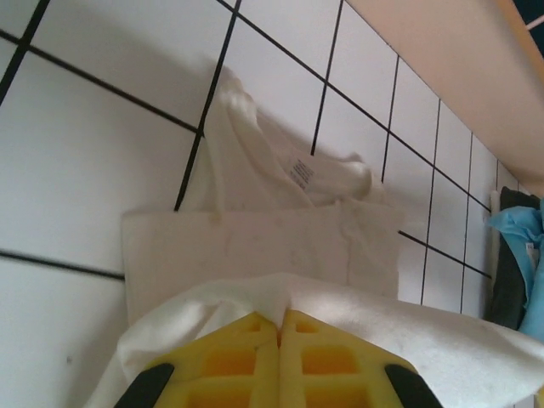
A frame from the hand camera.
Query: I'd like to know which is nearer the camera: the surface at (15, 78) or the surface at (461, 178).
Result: the surface at (15, 78)
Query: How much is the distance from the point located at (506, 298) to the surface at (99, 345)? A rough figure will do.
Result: 50 cm
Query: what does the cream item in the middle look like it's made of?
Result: soft fabric
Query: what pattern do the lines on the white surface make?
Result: the dark lines cross each other to form a grid.
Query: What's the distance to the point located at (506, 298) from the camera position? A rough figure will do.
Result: 45 cm
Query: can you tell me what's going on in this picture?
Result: a yellow gripper is over a cream garment lying on a white surface with dark grid lines, with some blue and dark fabric off to the right.
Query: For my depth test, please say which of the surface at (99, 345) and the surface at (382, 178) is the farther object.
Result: the surface at (382, 178)
